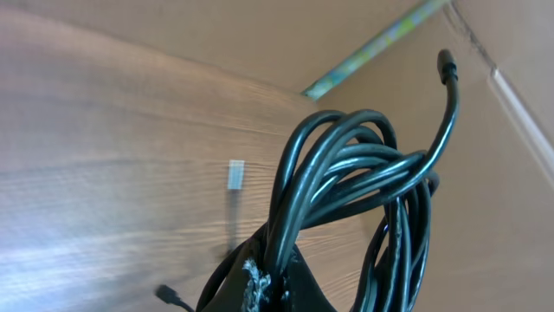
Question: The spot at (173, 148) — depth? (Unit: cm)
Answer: Approx. 51 centimetres

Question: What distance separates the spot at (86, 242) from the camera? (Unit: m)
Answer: Approx. 0.36 metres

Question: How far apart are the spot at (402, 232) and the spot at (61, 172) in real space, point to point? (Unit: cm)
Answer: Approx. 43 centimetres

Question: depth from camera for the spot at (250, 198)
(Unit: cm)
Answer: Approx. 57 centimetres

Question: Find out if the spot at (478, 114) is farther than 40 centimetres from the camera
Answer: Yes

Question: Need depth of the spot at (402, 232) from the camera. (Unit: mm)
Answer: Approx. 116 millimetres

